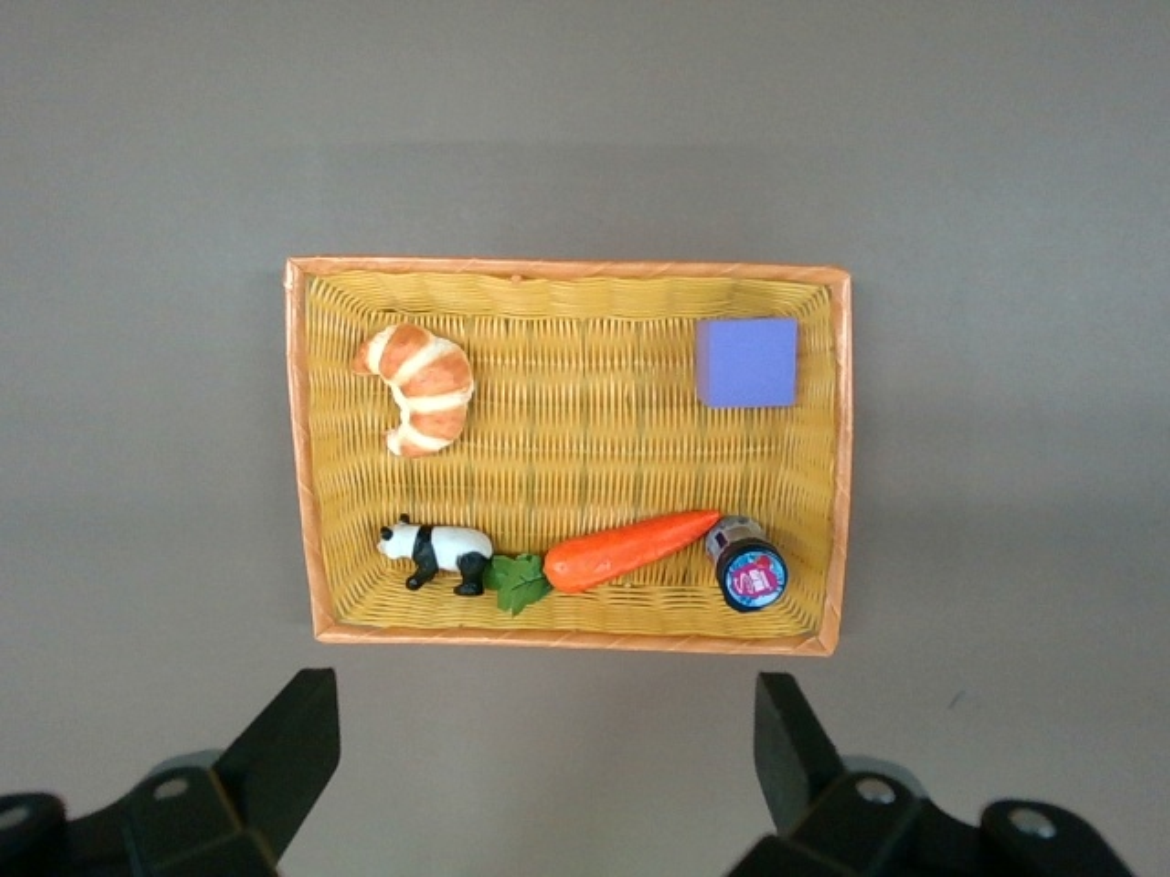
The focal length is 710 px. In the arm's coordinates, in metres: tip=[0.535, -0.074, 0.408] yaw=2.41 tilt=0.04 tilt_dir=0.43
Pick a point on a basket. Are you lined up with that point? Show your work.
Basket: pixel (591, 433)
Where the gripper would land: (585, 462)
Gap right in the picture ≈ 0.005 m
Gap up in the picture ≈ 0.023 m
Picture right, in the arm's axes = (cos(yaw), sin(yaw)) = (cos(2.41), sin(2.41)) = (-0.744, 0.668)
Picture up, in the arm's axes = (-sin(yaw), cos(yaw)) = (-0.668, -0.744)
Move = gap right · picture right + gap up · picture up = 0.005 · (-0.744, 0.668) + 0.023 · (-0.668, -0.744) = (-0.019, -0.014) m
Goal = tip + move = (0.535, -0.074) + (-0.019, -0.014) = (0.516, -0.088) m
Length of the move = √((-0.019)² + (-0.014)²) = 0.024 m
Lined up (within 0.02 m)? 0.024 ≥ 0.02, so no
